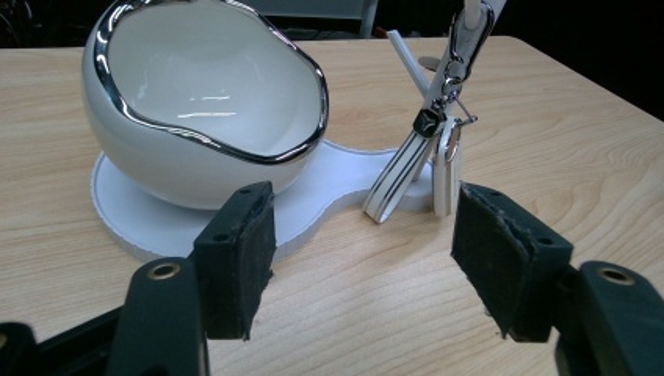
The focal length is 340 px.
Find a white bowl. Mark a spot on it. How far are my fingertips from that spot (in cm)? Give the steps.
Where the fingertips would meet: pixel (361, 210), depth ≈ 11.4 cm
White bowl: pixel (205, 90), depth ≈ 24.0 cm
Forward = object depth - fingertip depth = 24.0 - 11.4 = 12.6 cm
Right of the fingertips ≈ -9.9 cm
Down from the fingertips ≈ -7.7 cm
Straight-line distance = √(forward² + right² + down²) = √(12.6² + (-9.9)² + (-7.7)²) = 17.8 cm
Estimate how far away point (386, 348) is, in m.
0.19
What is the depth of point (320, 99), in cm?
21.8
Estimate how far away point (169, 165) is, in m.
0.16
